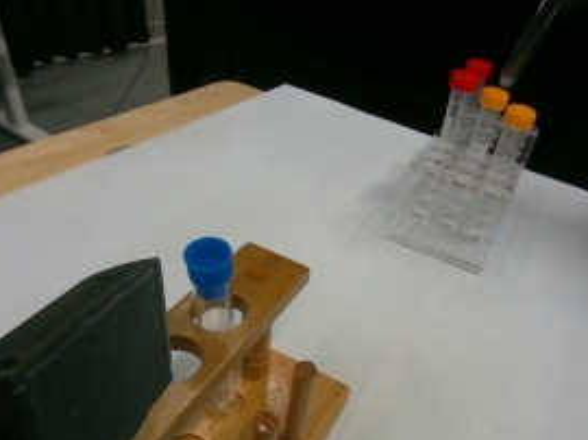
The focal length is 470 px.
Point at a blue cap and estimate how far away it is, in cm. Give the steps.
Pixel: (207, 253)
Edges: (207, 238), (207, 288)
Size in the image = 288 - 238 = 50 px
True size: about 1.8 cm
Distance from the camera = focal length * true size / size in the image = 470 * 1.8 / 50 = 16.9 cm
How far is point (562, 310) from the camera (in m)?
0.362
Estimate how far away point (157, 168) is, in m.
0.429
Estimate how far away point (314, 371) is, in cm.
19.6
